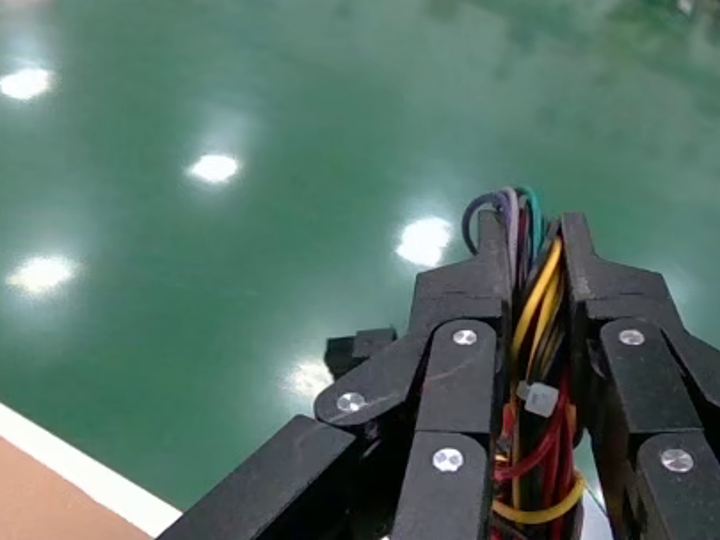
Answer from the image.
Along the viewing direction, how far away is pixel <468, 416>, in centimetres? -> I'd say 9.5 cm.
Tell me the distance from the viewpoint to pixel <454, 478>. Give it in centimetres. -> 8.6 cm.
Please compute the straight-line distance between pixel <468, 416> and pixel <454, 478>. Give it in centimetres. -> Estimated: 1.1 cm.
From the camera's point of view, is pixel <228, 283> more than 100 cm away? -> yes
